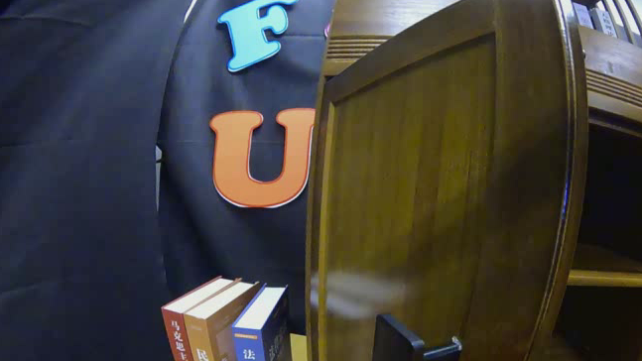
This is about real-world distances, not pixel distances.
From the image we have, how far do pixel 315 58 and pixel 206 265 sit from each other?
0.69 m

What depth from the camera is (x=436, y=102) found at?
0.541 ft

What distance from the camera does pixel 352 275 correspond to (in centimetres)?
24.8

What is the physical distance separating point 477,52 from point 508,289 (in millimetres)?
129

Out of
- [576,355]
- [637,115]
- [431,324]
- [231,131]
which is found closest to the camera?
[431,324]

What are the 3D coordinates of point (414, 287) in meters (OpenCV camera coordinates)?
(0.053, 0.069, 0.166)

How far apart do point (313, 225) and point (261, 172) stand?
48.1cm

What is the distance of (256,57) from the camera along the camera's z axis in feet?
2.64

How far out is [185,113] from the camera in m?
0.80

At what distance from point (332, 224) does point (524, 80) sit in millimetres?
228

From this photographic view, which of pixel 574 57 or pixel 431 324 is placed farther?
pixel 431 324

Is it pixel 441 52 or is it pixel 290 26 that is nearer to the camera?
pixel 441 52

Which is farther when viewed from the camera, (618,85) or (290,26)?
(290,26)

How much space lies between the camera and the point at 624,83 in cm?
22.4

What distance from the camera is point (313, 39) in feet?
2.54

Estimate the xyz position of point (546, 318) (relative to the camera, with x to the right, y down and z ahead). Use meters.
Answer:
(0.084, 0.056, 0.086)

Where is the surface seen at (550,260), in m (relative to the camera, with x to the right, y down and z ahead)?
(0.082, 0.029, 0.089)

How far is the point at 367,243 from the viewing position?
22.9 centimetres

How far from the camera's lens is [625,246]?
1.171 ft

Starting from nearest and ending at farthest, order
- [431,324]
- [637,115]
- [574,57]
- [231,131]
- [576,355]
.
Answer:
[574,57]
[431,324]
[637,115]
[576,355]
[231,131]

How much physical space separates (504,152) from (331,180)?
0.21 meters

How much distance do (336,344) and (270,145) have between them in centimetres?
59.9

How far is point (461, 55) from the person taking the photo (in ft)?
0.48
